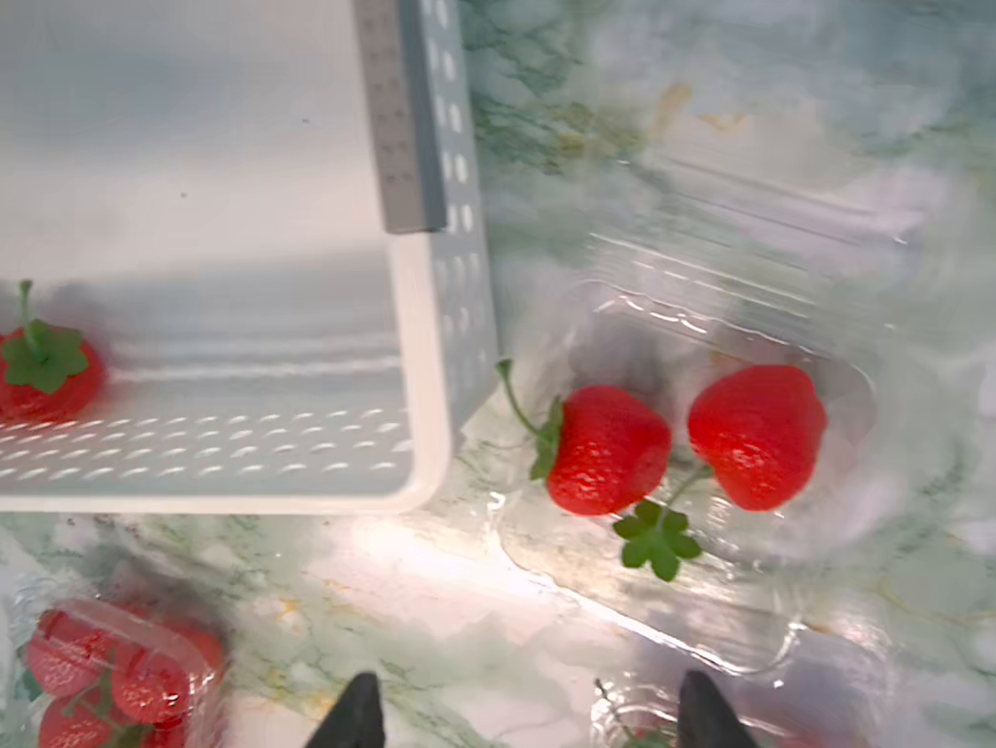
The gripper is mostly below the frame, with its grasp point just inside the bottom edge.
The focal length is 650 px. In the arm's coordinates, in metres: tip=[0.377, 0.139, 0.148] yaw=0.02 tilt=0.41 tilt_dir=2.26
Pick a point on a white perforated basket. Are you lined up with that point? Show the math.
White perforated basket: pixel (433, 338)
Spot straight below the gripper: (594, 472)
Offset right in the image ~ -0.034 m
Offset up in the image ~ 0.042 m
Image right, in the arm's axes = (cos(yaw), sin(yaw)) = (cos(0.02), sin(0.02)) = (1.000, 0.020)
Image up, in the arm's axes = (-sin(yaw), cos(yaw)) = (-0.020, 1.000)
Move = offset right * image right + offset up * image up = -0.034 * (1.000, 0.020) + 0.042 * (-0.020, 1.000) = (-0.035, 0.041) m
New position = tip + move = (0.377, 0.139) + (-0.035, 0.041) = (0.342, 0.180) m
Distance to move = sqrt((-0.035)**2 + 0.041**2) = 0.054 m
Lined up (within 0.02 m)? 0.054 >= 0.02, so no
